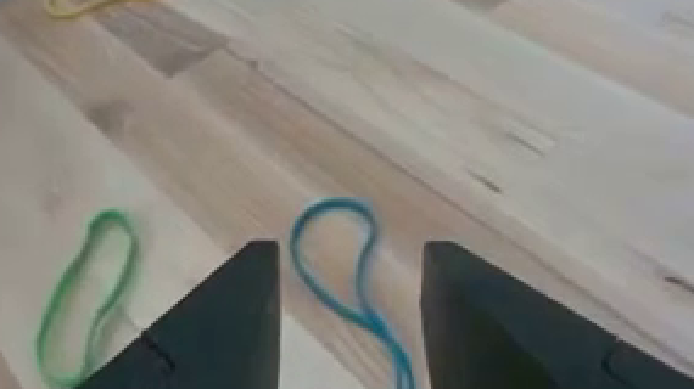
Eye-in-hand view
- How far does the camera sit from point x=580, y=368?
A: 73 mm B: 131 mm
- A
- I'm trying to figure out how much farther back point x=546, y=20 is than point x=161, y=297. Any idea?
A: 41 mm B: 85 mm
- B
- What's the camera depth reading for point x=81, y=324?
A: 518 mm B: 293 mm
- B
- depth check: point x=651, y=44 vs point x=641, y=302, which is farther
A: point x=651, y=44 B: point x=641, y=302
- A
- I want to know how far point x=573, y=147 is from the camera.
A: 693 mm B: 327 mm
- B
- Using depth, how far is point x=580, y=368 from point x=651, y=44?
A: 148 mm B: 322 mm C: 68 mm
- B
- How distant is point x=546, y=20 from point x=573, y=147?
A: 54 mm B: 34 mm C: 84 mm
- C
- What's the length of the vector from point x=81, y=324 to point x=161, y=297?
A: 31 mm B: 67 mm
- A
